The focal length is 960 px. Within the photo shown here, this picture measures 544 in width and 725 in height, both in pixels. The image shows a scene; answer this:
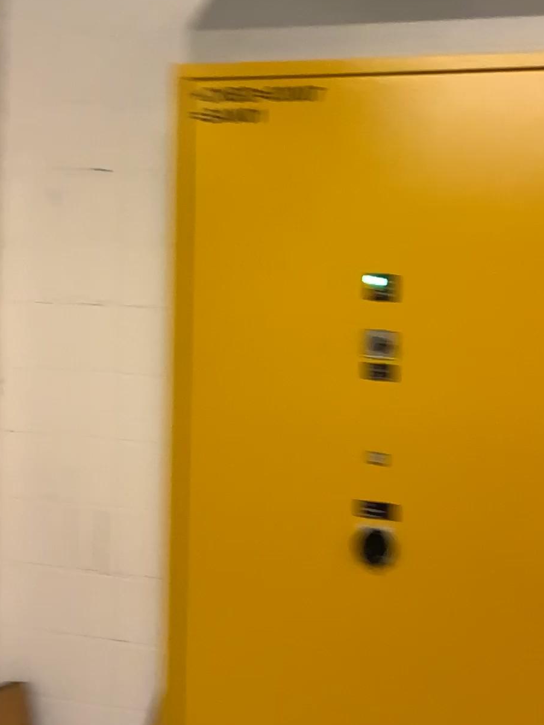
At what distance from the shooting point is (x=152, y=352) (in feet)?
7.08

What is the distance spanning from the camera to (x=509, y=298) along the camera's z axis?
1.62 metres

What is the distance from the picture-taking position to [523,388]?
163 cm

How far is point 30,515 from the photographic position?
7.43 ft

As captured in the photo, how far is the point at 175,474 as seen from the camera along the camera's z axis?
7.11 feet

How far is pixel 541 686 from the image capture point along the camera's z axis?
1.68 metres

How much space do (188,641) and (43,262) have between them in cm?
90

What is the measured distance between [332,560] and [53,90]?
1.21m

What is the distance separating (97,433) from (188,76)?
847 millimetres

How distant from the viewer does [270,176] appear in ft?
5.62

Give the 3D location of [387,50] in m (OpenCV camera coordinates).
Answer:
(0.20, -0.55, 1.66)

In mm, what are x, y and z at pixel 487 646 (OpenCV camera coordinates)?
(367, 482, 1695)

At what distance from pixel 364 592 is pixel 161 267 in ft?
2.73

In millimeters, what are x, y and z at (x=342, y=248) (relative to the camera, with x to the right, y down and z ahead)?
(124, -201, 1688)

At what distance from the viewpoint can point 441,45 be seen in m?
1.64

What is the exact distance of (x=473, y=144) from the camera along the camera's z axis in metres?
1.60

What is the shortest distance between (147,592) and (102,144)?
1013mm
